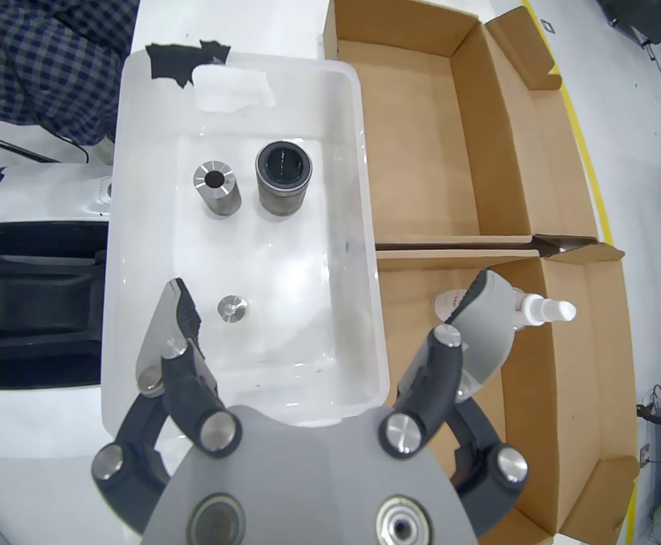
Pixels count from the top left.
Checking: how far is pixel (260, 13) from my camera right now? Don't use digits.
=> Thirty-three centimetres.
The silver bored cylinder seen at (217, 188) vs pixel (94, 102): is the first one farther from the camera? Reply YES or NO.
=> NO.
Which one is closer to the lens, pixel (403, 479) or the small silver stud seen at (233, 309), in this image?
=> Pixel (403, 479).
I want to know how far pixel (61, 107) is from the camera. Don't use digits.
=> Thirty-nine centimetres.
